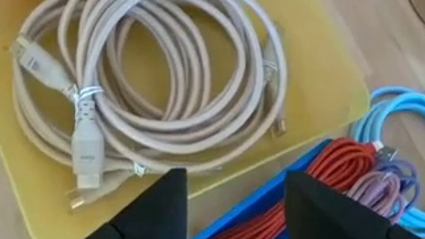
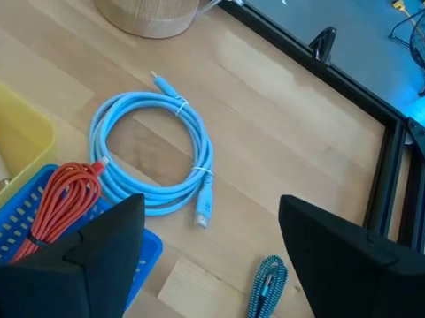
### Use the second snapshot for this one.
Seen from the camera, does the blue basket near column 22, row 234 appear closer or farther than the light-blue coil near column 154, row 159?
closer

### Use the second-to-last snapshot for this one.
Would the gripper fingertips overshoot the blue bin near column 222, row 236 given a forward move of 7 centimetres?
nope

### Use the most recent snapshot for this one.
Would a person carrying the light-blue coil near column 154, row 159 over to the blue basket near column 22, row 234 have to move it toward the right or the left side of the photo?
left

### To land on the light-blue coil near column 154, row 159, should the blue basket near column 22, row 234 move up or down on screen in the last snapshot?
up

